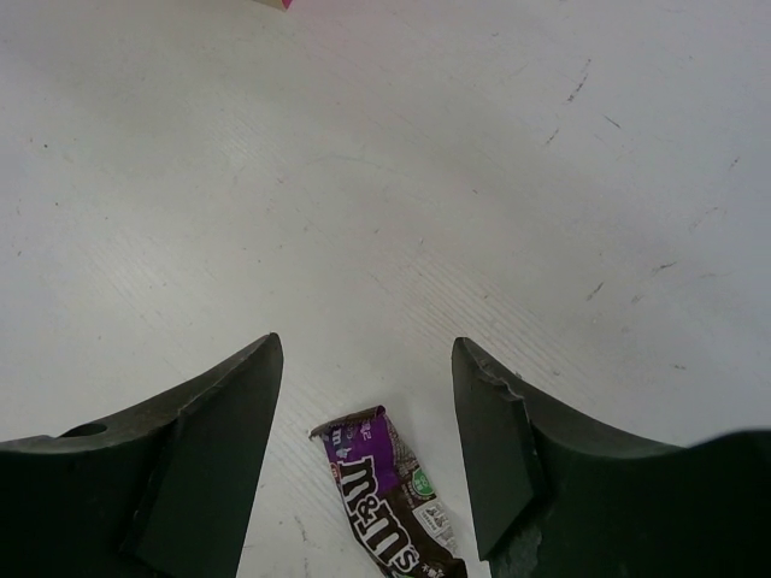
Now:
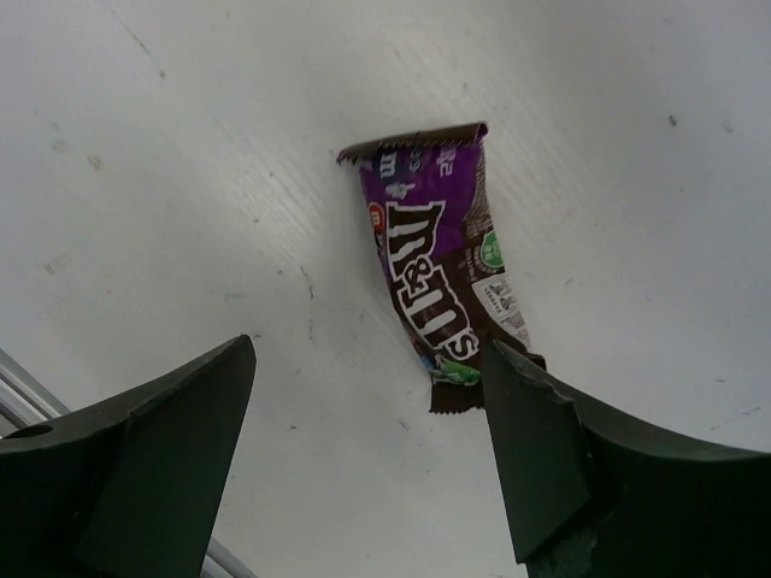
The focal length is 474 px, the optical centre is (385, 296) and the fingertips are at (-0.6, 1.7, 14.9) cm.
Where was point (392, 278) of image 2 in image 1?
[349, 514]
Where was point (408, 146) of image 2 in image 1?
[343, 424]
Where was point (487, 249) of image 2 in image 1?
[417, 482]
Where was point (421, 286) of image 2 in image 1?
[371, 517]
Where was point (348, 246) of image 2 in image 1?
[325, 495]
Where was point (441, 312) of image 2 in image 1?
[388, 535]
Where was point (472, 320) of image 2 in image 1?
[413, 539]
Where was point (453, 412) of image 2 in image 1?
out of view
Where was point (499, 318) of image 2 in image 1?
[434, 534]
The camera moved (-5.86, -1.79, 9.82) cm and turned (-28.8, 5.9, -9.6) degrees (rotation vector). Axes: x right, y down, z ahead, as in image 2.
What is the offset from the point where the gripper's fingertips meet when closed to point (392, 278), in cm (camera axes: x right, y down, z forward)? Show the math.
Same point in image 1: (349, 514)
Lens distortion: small
With the camera's turn undone = (349, 514) rotated by (28.8, -5.9, 9.6) degrees = (290, 252)
Parallax in x = 290 - 392 = -102 px
Pixels from centre = 290 - 385 = -95 px
Depth = (focal length × move right - pixels from centre × move ahead) / parallax = (474 × (-5.86) - (-95) × 9.82) / (-102) = (-2777.64 - (-932.9)) / (-102) = -1844.74 / (-102) = 18.1 cm
Right of the camera = (x - centre x) × depth / focal length = (392 - 385) × 18.1 / 474 = 0.3 cm
Down from the camera = (y - centre y) × depth / focal length = (278 - 296) × 18.1 / 474 = -0.7 cm
From the fingertips = (right, down, depth) - fingertips = (0.3, -0.7, 18.1) - (-0.6, 1.7, 14.9) = (0.9, -2.4, 3.2) cm
Between the fingers? no
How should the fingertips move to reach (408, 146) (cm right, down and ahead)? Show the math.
Same point in image 1: (343, 424)
Lens distortion: small
With the camera's turn undone = (343, 424) rotated by (28.8, -5.9, 9.6) degrees = (292, 168)
Parallax in x = 292 - 408 = -116 px
Pixels from centre = 292 - 385 = -93 px
Depth = (focal length × move right - pixels from centre × move ahead) / parallax = (474 × (-5.86) - (-93) × 9.82) / (-116) = (-2777.64 - (-913.26)) / (-116) = -1864.38 / (-116) = 16.1 cm
Right of the camera = (x - centre x) × depth / focal length = (408 - 385) × 16.1 / 474 = 0.8 cm
Down from the camera = (y - centre y) × depth / focal length = (146 - 296) × 16.1 / 474 = -5.1 cm
From the fingertips = (right, down, depth) - fingertips = (0.8, -5.1, 16.1) - (-0.6, 1.7, 14.9) = (1.4, -6.8, 1.2) cm
Between the fingers? no
